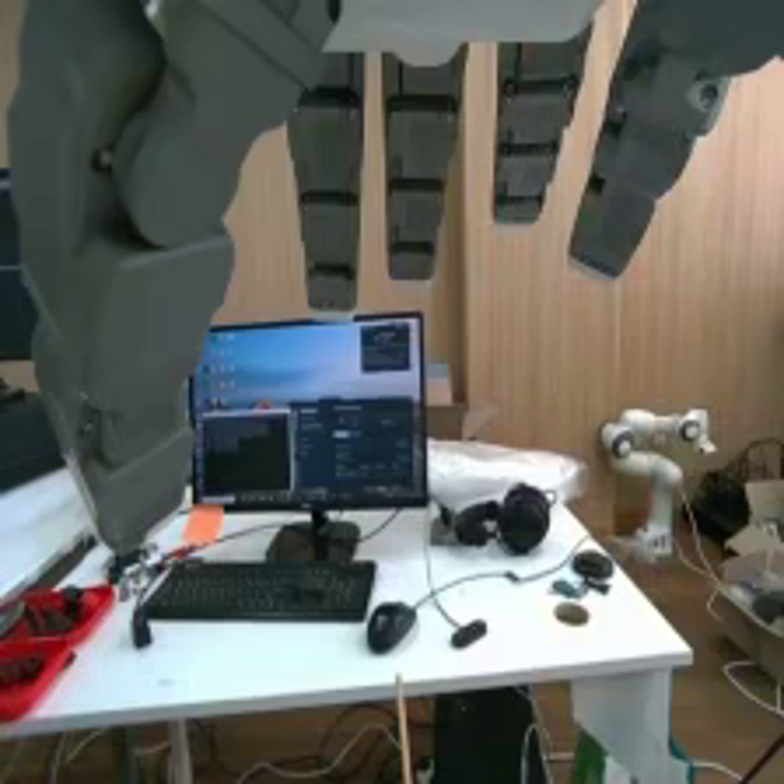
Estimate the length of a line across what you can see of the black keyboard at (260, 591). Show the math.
Physical size ≈ 42.2 cm
Edge pixels: (159, 589), (369, 594)
Apparent size = √((369 - 159)² + (594 - 589)²) = 210 px
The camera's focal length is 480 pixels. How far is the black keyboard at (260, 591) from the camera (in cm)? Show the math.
Depth = focal length · physical size / apparent size = 480 · 42.2 / 210 = 96.5 cm
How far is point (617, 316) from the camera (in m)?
2.580
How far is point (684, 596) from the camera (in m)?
2.230
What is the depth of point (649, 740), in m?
0.761
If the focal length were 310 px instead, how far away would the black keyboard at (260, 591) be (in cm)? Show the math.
Depth = focal length · physical size / apparent size = 310 · 42.2 / 210 = 62.3 cm
